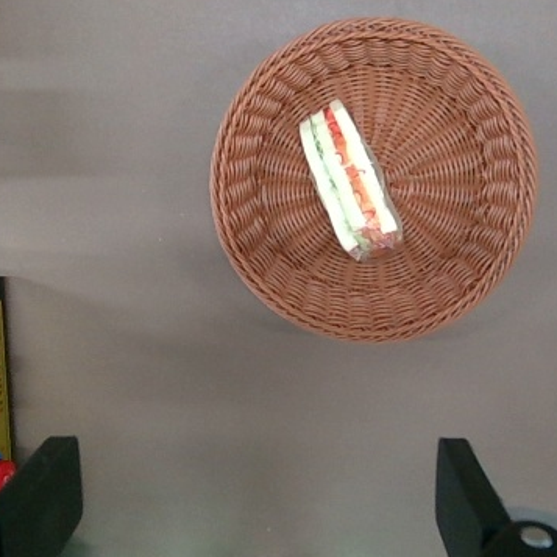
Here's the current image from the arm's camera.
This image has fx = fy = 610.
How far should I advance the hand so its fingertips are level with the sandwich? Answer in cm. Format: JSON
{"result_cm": 35.6}
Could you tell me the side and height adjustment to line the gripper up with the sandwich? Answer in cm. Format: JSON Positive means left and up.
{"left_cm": -5.0, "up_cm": 5.6}
